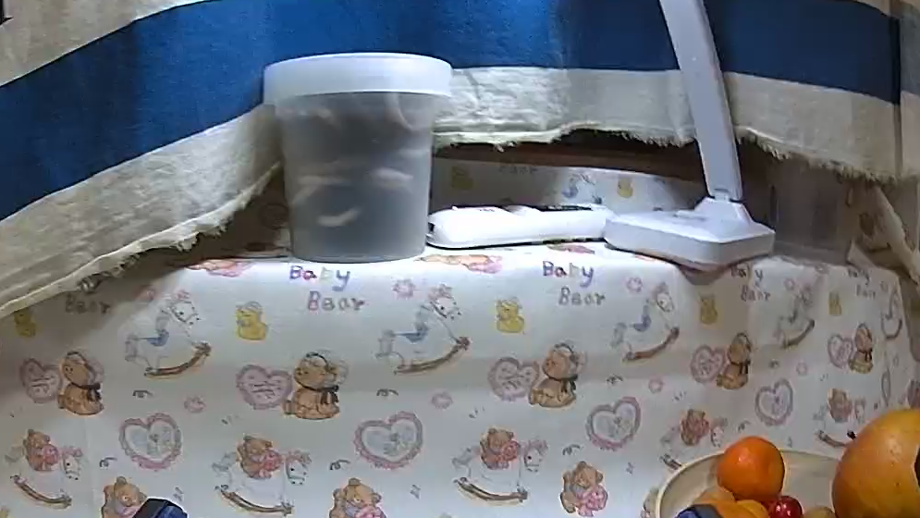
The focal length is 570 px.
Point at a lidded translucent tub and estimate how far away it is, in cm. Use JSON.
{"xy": [357, 158], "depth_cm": 27.4}
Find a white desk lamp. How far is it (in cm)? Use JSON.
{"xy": [693, 232], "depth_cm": 30.4}
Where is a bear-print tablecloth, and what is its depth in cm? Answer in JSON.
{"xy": [392, 389], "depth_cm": 29.4}
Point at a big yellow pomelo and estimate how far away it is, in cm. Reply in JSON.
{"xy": [882, 482], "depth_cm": 20.6}
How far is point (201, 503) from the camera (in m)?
0.285
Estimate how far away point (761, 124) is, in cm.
31.3
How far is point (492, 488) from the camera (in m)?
0.312
